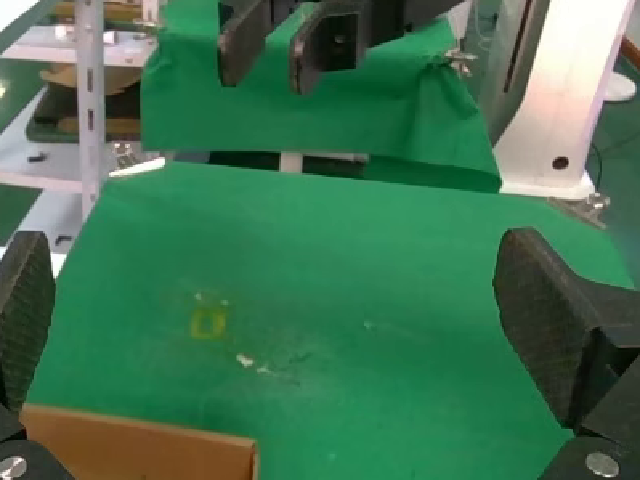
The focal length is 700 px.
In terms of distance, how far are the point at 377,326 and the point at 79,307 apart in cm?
29.0

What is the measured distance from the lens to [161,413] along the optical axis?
573mm

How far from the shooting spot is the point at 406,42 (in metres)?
1.383

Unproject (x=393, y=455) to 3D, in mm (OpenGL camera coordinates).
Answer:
(56, -171, -578)

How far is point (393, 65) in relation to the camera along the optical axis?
1.370 meters

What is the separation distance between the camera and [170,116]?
4.646 feet

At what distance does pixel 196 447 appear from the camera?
50.0cm

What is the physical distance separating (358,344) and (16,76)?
2.575 meters

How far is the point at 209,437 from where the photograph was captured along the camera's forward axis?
0.496 m

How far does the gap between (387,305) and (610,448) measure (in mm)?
634

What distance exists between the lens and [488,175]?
139.9 cm

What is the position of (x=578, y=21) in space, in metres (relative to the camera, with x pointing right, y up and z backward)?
(0.652, 0.561, -1.860)

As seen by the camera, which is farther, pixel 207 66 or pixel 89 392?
pixel 207 66

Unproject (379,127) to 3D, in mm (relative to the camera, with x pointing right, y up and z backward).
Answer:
(116, 230, -1446)

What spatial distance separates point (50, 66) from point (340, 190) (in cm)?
157.3

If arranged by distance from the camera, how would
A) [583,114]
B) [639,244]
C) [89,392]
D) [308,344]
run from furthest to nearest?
[639,244] → [583,114] → [308,344] → [89,392]

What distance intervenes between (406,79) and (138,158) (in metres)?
0.623

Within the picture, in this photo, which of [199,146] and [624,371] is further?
[199,146]

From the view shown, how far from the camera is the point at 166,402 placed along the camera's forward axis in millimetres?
584

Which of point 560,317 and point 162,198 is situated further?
point 162,198

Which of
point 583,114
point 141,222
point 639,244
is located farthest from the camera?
point 639,244

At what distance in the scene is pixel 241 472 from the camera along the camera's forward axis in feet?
1.668

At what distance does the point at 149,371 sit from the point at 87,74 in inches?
13.95
